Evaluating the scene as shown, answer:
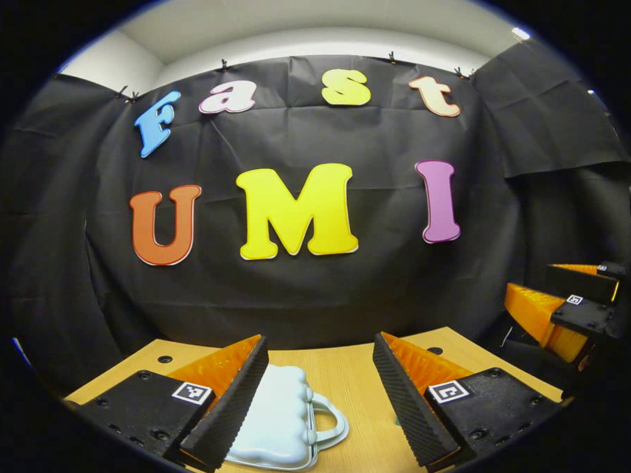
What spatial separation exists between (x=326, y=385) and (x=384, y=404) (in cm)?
15.2

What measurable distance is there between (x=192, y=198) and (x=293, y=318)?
510 mm

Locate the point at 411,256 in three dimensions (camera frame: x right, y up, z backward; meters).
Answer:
(0.275, -0.065, -0.592)

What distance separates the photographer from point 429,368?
3.11 inches

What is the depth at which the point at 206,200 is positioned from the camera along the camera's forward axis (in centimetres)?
59.7

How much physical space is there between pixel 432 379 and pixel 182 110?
100.5cm

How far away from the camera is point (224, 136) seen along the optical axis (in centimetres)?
60.3

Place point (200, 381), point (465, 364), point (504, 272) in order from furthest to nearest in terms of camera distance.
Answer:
point (504, 272) → point (465, 364) → point (200, 381)

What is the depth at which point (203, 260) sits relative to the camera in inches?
23.27

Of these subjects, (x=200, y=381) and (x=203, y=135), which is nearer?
(x=200, y=381)

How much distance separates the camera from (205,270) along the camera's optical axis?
59.0cm

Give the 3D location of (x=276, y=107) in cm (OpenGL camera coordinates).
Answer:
(-13.4, 48.1, -60.9)

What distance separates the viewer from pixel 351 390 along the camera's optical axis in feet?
1.249

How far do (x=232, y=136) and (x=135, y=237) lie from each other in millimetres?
509

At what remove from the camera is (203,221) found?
0.595 m

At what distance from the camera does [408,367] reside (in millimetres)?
84
